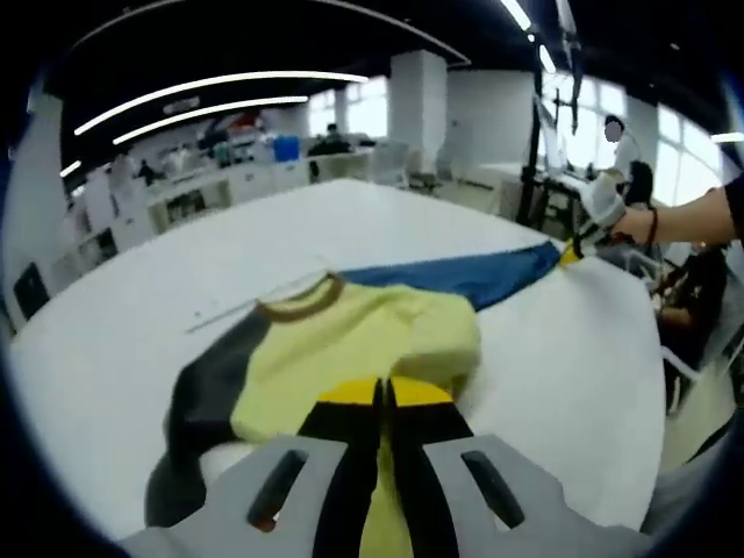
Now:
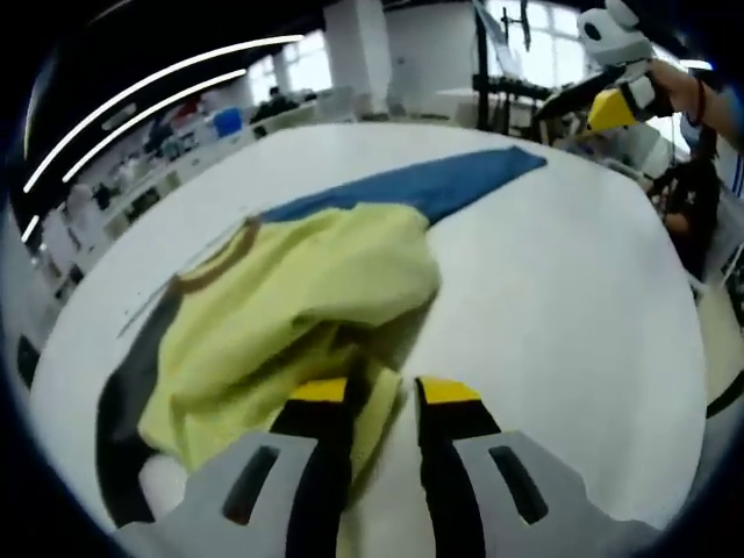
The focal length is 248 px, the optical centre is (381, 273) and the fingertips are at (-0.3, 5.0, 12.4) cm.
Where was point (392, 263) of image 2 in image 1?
[447, 338]
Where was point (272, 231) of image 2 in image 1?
[355, 292]
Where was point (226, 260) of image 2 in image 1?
[313, 305]
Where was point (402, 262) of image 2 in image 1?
[455, 338]
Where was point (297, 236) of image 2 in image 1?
[376, 301]
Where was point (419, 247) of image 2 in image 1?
[467, 328]
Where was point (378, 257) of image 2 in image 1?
[437, 333]
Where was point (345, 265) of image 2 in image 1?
[413, 335]
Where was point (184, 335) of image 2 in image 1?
[274, 358]
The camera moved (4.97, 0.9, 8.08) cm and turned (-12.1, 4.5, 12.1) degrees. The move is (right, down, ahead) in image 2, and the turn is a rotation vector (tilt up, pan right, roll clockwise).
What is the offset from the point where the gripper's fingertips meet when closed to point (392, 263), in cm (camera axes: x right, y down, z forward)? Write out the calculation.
Same point in image 1: (447, 338)
Lens distortion: too large to triangulate
Depth: about 14.5 cm
Right of the camera = (x - centre x) * depth / focal length = (392 - 381) * 14.5 / 248 = 0.6 cm
Down from the camera = (y - centre y) * depth / focal length = (263 - 273) * 14.5 / 248 = -0.6 cm
Offset = (right, down, depth) - fingertips = (0.6, -0.6, 14.5) - (-0.3, 5.0, 12.4) = (0.9, -5.6, 2.1) cm
Would closing now pinch that exact spot? no
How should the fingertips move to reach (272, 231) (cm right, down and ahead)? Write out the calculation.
Same point in image 1: (355, 292)
Lens distortion: too large to triangulate
Depth: about 22.9 cm
Right of the camera: about -10.9 cm
Down from the camera: about -4.1 cm
Offset = (right, down, depth) - fingertips = (-10.9, -4.1, 22.9) - (-0.3, 5.0, 12.4) = (-10.6, -9.1, 10.5) cm
Would closing now pinch that exact spot? no
